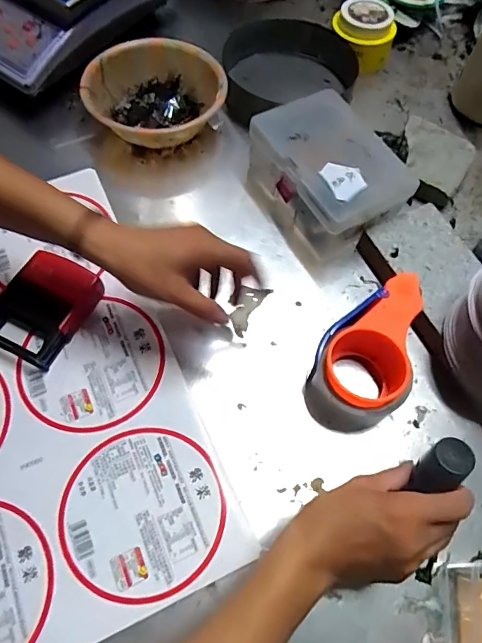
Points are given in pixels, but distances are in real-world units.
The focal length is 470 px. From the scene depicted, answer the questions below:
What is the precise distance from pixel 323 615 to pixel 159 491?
180 mm

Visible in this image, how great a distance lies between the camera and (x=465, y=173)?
607mm

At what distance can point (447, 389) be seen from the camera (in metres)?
0.500

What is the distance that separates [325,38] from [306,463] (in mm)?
618

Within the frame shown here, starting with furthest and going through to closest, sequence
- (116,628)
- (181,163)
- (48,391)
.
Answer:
(181,163) > (48,391) > (116,628)

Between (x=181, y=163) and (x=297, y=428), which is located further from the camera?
(x=181, y=163)

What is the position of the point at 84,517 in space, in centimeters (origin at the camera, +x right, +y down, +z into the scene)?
(-14.1, 17.7, 42.2)

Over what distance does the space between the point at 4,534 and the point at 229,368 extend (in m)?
0.256

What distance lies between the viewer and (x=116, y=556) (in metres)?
0.410

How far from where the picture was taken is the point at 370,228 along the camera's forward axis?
549mm

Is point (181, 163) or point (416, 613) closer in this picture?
point (416, 613)

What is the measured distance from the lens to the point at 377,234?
550 mm

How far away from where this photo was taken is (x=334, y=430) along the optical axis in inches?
18.88

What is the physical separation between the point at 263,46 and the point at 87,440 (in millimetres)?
629

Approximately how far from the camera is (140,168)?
0.654 metres

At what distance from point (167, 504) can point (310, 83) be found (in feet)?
2.084

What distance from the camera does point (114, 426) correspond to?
459 millimetres

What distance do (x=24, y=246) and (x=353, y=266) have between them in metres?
0.400

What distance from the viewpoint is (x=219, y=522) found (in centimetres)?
42.8

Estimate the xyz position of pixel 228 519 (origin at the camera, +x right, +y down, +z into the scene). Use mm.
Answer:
(-11, 182, 429)

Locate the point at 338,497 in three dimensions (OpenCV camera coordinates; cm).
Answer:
(7.9, 14.3, 37.8)

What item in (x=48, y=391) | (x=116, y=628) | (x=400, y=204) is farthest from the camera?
(x=400, y=204)

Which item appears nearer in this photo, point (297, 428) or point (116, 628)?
point (116, 628)
